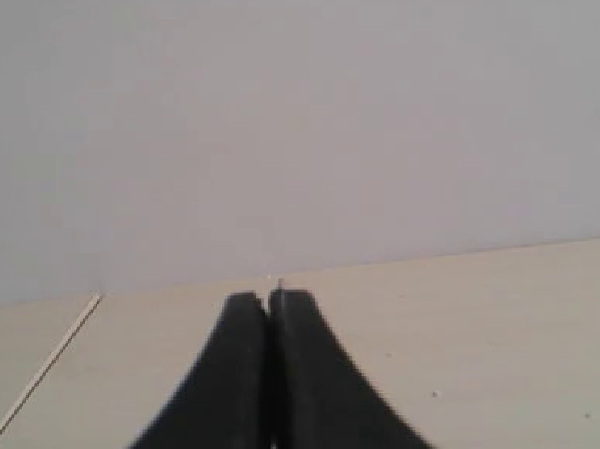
From the camera, how far is pixel x=463, y=27?
Around 60.6 cm
What is the Euclidean distance between pixel x=19, y=215 and pixel x=90, y=412?
Around 23.9 cm
camera to pixel x=474, y=187 distance pls
Around 67.5 cm
